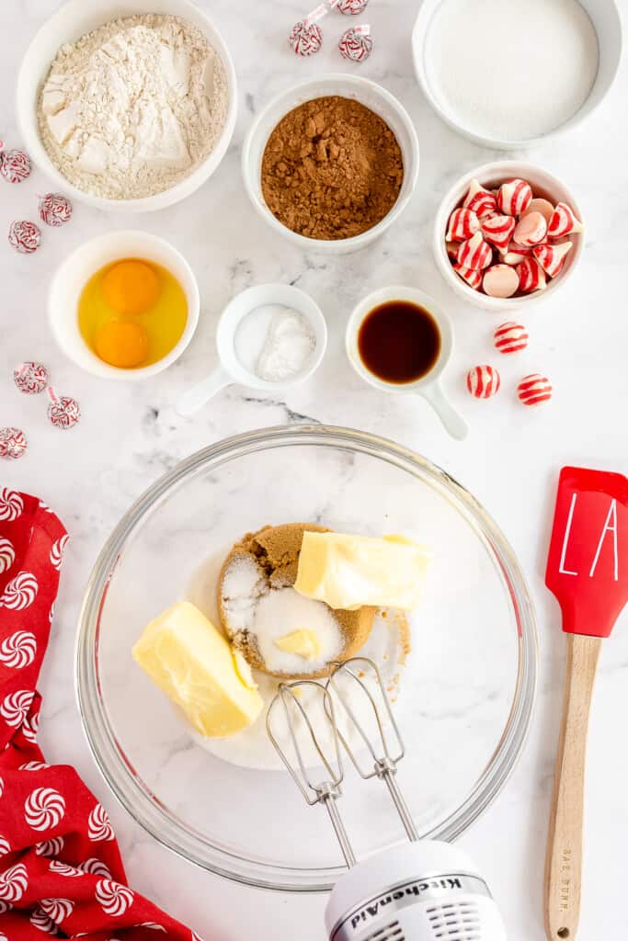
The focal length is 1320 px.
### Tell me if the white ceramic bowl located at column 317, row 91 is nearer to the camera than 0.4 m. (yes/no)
no

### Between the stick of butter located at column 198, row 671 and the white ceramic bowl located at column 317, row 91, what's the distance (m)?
0.363

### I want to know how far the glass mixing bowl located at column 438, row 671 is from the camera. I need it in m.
0.798

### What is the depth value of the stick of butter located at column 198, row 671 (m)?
0.744

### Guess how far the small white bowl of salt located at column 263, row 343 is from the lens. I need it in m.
0.828

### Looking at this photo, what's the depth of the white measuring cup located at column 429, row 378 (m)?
0.818

